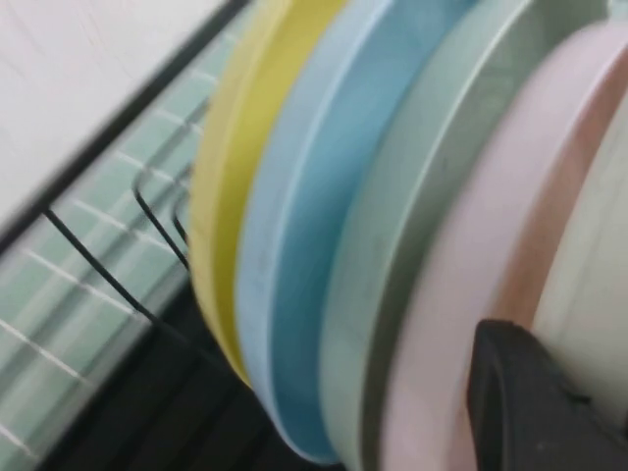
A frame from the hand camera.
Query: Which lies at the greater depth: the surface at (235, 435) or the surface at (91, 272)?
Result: the surface at (91, 272)
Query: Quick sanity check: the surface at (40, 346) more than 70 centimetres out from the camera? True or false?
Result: false
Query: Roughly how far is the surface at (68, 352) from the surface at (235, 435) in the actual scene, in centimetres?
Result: 15.0 centimetres
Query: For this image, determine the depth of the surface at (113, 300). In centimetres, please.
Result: 42.9 centimetres
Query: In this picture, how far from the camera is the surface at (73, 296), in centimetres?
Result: 44.3 centimetres
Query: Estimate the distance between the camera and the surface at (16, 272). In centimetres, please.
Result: 47.6 centimetres
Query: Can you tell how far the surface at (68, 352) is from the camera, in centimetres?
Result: 41.6 centimetres
